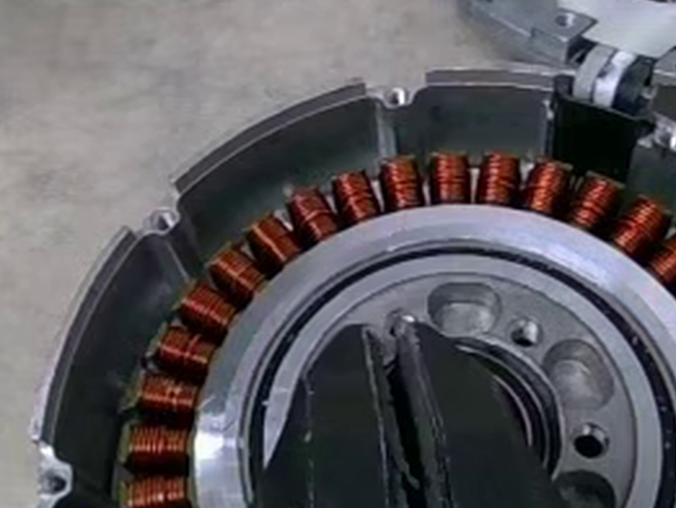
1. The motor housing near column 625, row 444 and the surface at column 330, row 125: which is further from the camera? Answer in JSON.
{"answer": "surface at column 330, row 125"}
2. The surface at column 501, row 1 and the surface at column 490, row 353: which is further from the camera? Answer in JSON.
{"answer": "surface at column 501, row 1"}
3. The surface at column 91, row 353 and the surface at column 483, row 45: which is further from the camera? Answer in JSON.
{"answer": "surface at column 483, row 45"}
